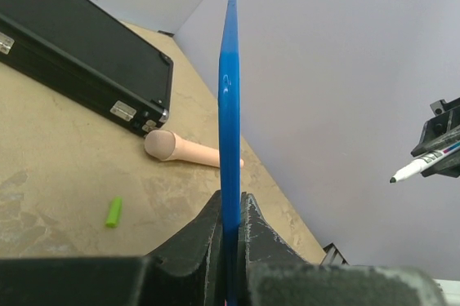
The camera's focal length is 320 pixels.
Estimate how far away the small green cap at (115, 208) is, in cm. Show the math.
Actual size ~ 4.1 cm
Edges: (110, 228), (119, 197)
Size in pixels = sqrt((119 - 110)**2 + (228 - 197)**2) = 32 px
Depth = focal length * actual size / size in pixels = 320 * 4.1 / 32 = 41.0 cm
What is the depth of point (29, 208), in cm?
32.1
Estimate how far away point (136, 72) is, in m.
0.517
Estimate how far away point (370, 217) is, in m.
0.732
